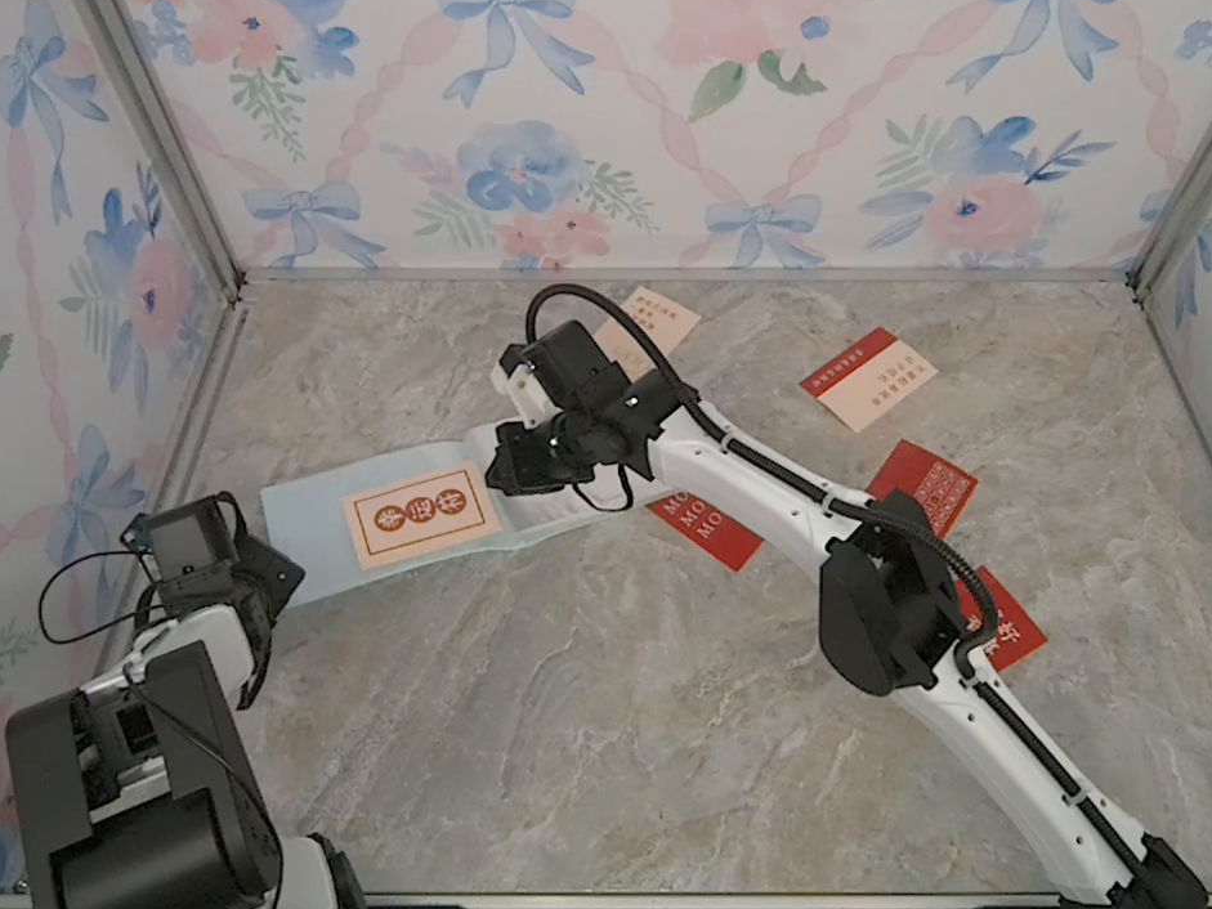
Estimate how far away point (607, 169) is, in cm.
115.0
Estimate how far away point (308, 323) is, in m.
1.19
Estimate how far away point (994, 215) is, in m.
1.20
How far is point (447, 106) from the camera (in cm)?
107.8
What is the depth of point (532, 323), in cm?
91.3
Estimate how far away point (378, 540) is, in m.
0.94
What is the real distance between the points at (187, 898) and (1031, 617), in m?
0.78
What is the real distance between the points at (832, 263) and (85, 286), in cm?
86.9
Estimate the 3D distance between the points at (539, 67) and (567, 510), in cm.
47.7
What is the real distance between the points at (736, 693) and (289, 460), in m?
0.54
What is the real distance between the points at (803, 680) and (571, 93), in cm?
66.2
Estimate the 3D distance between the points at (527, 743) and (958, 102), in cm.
80.9
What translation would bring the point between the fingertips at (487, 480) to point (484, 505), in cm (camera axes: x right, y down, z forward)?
-0.3, 2.6, 0.3
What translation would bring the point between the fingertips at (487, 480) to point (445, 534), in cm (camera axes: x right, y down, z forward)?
-3.9, 5.1, -2.6
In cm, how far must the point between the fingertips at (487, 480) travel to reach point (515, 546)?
7.3
